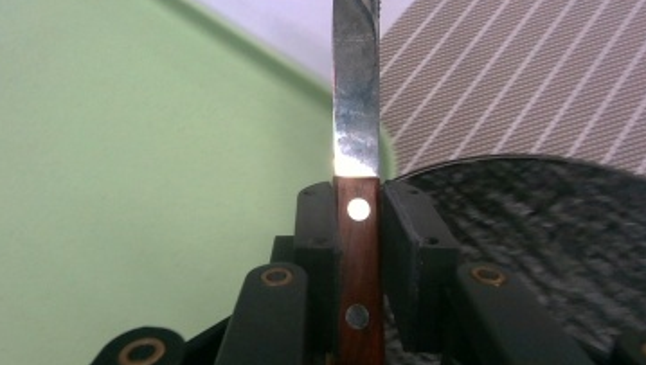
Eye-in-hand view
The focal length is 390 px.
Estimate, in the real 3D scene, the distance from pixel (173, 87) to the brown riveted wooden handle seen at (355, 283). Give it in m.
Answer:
roughly 0.15 meters
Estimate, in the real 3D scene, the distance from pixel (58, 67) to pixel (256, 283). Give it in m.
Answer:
roughly 0.21 meters
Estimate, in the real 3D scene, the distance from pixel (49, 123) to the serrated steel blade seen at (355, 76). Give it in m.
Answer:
roughly 0.18 meters
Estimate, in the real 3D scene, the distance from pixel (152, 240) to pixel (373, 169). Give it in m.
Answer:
roughly 0.12 meters
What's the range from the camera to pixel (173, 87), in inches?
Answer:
roughly 8 inches
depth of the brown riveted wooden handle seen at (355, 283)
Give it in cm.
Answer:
roughly 9 centimeters
